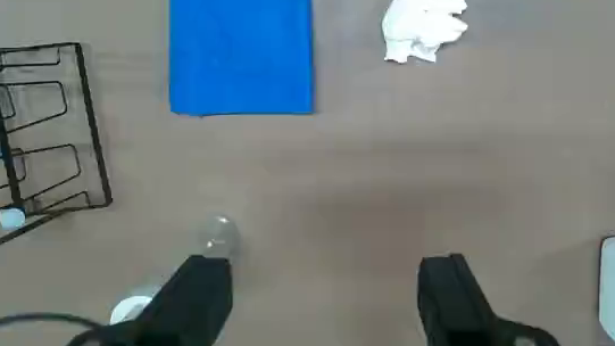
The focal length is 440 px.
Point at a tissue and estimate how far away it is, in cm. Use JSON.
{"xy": [418, 21], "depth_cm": 55.5}
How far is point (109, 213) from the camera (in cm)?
62.2
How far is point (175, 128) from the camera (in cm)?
60.2
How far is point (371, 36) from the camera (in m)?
0.58
